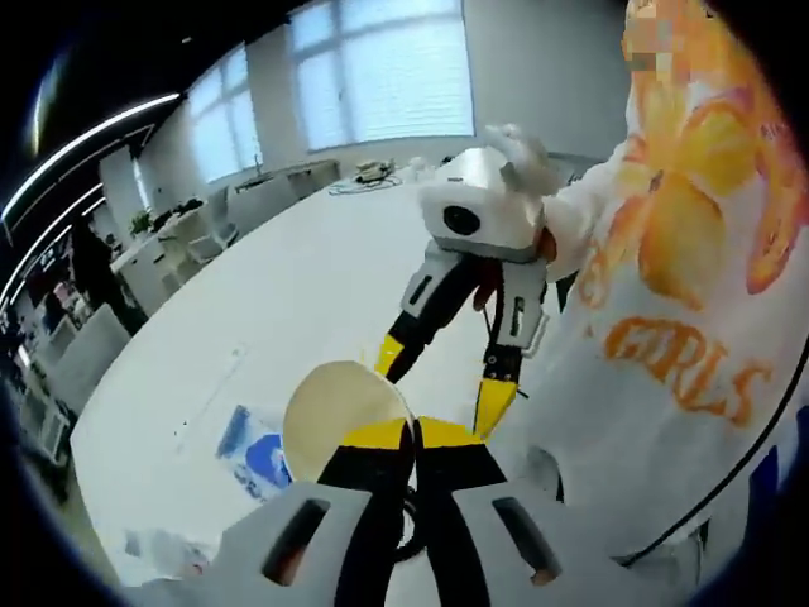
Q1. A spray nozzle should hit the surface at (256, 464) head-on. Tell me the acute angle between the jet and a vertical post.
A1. 5 degrees.

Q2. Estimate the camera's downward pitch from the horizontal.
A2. 39 degrees.

